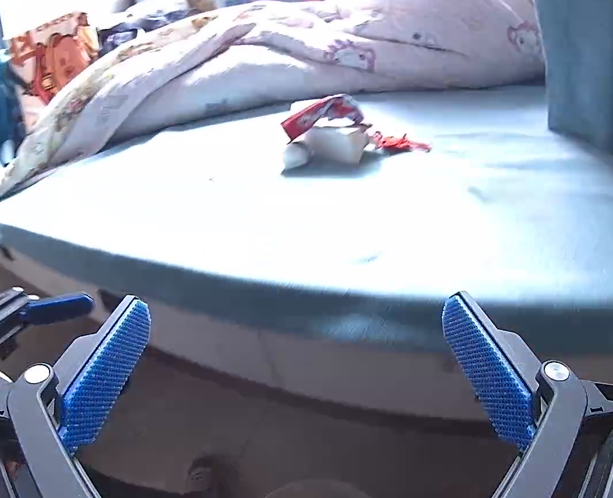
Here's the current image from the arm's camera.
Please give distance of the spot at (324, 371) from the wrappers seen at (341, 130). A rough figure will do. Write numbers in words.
Twenty-four centimetres

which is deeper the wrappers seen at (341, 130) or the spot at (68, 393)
The wrappers seen at (341, 130)

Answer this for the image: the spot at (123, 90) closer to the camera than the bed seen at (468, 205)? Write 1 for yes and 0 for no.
0

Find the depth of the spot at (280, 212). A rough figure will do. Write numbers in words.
Thirty-one centimetres

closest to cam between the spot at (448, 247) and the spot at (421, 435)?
The spot at (448, 247)

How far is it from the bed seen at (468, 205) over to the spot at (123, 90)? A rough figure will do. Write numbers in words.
Sixty-eight centimetres

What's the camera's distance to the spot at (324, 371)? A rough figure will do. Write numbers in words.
Thirty-one centimetres

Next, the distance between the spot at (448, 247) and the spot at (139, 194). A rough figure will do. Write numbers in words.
Thirty-six centimetres

